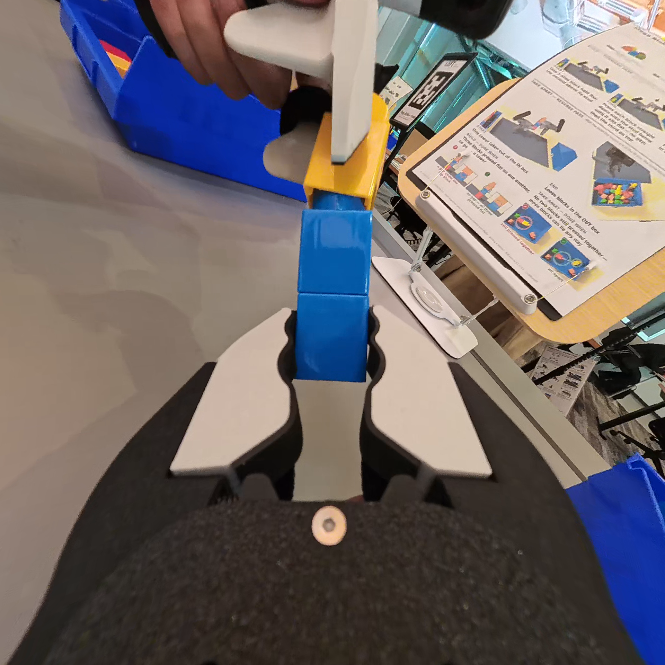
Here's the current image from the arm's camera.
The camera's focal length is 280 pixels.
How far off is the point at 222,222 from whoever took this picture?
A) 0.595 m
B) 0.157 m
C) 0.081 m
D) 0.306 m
D
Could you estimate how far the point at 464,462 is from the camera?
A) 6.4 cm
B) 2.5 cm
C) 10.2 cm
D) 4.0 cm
A
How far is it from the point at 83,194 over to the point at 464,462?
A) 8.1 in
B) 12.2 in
B
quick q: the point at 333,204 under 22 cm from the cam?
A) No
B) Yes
B
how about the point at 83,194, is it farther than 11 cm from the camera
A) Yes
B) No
A
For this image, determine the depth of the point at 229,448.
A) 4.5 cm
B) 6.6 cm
B
